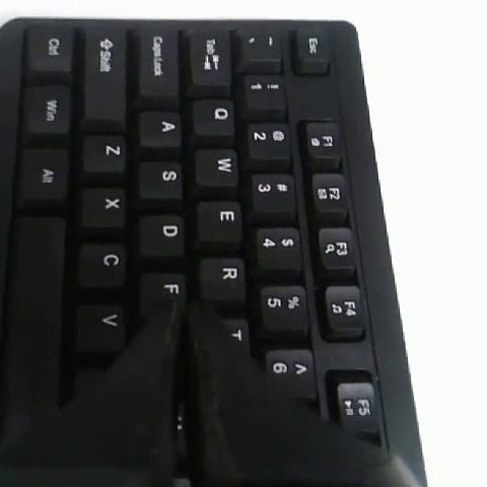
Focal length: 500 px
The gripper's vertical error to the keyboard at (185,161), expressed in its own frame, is 3 cm up.
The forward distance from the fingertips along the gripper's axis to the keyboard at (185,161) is 7 cm.
